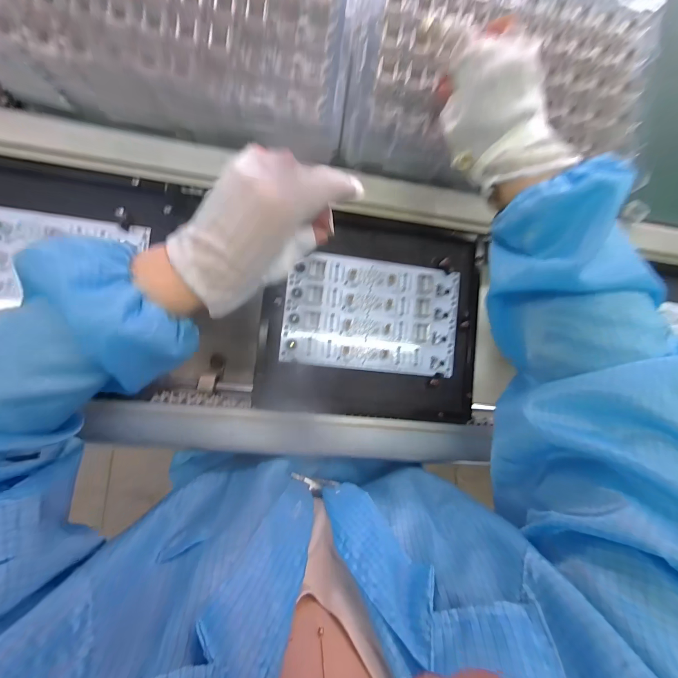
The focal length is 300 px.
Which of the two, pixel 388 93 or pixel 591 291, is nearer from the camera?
pixel 591 291

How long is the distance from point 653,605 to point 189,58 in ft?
1.75

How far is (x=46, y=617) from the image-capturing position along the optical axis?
5.91 inches

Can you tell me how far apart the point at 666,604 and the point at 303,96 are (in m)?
0.47

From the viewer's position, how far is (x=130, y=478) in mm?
1029

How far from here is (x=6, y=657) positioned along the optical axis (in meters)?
0.13

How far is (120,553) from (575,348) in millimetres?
364

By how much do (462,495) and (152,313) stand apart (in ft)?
1.01

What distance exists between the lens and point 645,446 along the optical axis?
20.6 cm

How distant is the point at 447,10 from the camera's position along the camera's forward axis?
12.32 inches

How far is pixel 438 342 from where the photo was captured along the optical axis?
37.0 centimetres

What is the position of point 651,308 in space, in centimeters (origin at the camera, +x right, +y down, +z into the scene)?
(24.6, -2.4, 23.6)

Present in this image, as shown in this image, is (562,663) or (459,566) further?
(459,566)

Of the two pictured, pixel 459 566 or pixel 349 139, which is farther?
pixel 349 139

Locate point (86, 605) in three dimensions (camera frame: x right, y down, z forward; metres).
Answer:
(-0.137, 0.145, 0.163)

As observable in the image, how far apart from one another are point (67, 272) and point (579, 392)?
1.141ft

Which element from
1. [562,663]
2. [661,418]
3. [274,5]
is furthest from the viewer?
[274,5]

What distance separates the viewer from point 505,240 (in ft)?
0.87

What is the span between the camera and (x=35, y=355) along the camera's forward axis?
7.17 inches

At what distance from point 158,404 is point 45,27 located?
1.198 ft

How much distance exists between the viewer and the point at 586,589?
0.17 m

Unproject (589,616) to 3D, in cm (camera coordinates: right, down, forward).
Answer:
(13.7, 15.1, 16.4)

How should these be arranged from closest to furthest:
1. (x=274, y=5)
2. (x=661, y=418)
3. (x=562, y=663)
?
(x=562, y=663) < (x=661, y=418) < (x=274, y=5)
